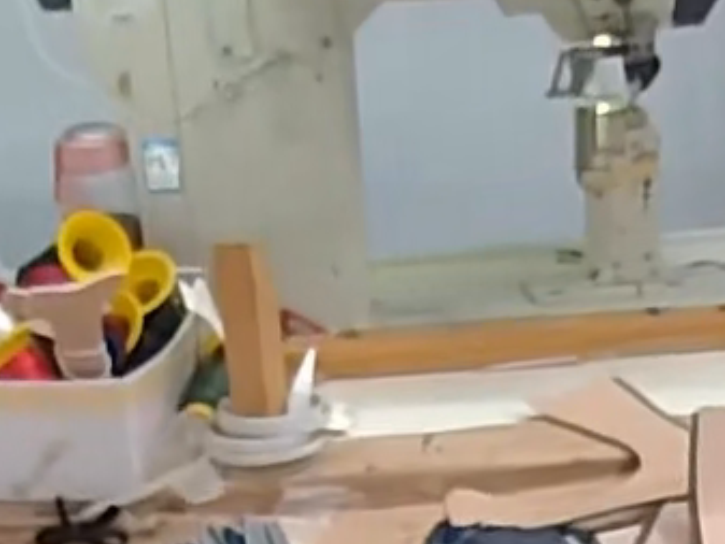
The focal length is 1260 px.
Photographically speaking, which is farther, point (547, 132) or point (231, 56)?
point (547, 132)

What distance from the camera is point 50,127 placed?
1199mm

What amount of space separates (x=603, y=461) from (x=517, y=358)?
0.20 meters

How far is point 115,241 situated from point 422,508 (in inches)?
13.37

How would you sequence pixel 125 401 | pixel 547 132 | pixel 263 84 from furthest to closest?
pixel 547 132 → pixel 263 84 → pixel 125 401

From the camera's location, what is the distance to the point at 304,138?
110.2cm

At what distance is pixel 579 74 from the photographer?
1.15m

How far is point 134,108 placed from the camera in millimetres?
1105

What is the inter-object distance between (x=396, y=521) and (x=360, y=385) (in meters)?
0.19

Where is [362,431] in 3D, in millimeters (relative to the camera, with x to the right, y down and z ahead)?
(0, 125, 983)

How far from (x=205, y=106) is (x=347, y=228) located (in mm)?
162

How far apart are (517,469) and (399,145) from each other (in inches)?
21.34

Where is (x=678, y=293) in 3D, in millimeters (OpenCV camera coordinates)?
(293, 20, 1155)

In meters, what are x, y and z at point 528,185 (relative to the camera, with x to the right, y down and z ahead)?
(0.178, -0.092, 1.352)

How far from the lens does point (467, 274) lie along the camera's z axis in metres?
1.30

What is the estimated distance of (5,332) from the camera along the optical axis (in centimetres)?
92.8

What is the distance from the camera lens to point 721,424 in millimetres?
767

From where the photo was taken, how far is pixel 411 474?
2.990ft

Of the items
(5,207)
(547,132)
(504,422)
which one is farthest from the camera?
(547,132)

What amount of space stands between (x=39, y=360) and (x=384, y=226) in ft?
1.79

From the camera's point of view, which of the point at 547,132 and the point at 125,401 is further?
the point at 547,132

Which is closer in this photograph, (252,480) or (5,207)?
(252,480)

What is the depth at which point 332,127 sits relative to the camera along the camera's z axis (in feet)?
3.64
